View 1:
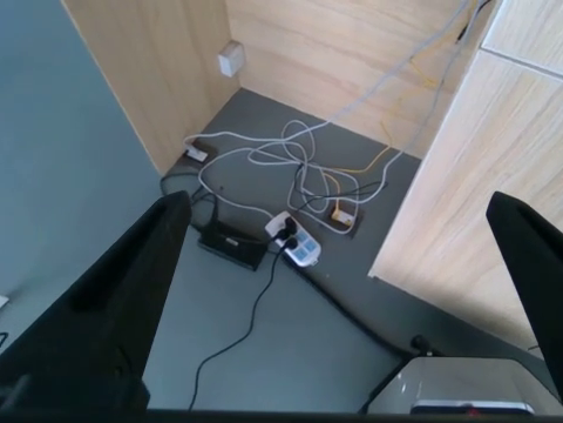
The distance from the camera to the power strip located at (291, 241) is 0.980 m.
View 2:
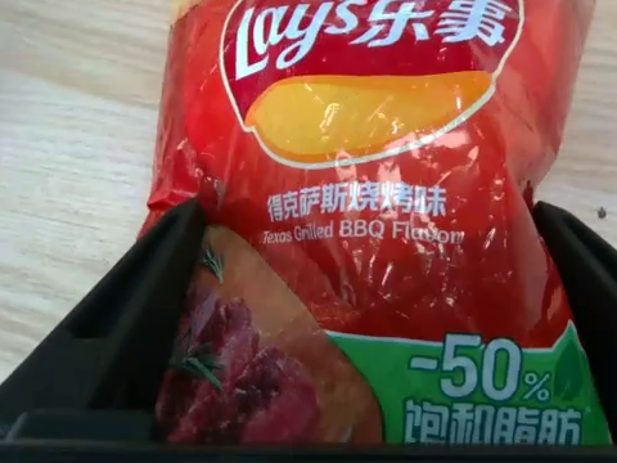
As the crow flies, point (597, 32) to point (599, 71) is 0.016 m.
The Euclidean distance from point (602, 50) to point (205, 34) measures 0.140 m.
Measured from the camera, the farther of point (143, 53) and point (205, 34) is point (143, 53).
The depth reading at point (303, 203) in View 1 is 1.041 m.
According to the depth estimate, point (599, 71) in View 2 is 0.143 m from the camera.
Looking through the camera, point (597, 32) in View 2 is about 0.146 m away.
